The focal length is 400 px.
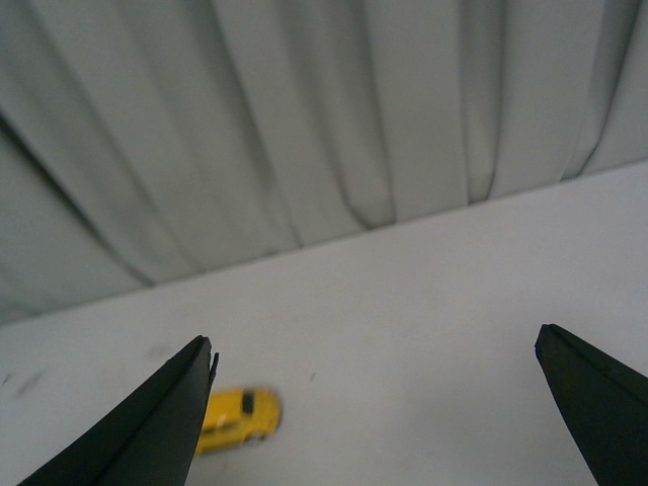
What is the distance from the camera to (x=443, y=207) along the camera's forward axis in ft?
1.70

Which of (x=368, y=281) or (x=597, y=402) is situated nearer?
(x=597, y=402)

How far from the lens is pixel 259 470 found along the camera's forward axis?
34.3cm

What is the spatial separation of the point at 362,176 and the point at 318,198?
5.8 centimetres

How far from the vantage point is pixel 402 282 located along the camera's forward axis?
0.46m

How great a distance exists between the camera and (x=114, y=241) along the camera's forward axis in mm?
491

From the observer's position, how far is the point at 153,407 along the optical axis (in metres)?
0.07

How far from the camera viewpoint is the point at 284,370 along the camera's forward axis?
0.41 meters

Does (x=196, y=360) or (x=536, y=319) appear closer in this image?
(x=196, y=360)

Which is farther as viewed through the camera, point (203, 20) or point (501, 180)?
point (501, 180)

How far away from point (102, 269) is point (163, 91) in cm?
28.4

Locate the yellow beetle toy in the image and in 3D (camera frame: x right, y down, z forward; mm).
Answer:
(241, 417), at (-71, 146, 344)

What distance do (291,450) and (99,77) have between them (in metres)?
0.36

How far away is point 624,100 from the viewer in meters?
0.43

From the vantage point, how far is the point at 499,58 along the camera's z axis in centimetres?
39.0

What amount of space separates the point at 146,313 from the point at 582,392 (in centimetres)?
53.9

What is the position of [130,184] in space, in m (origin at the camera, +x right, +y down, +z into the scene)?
(-0.214, -0.070, 0.443)

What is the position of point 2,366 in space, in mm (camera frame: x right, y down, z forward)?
(-428, 157, 531)
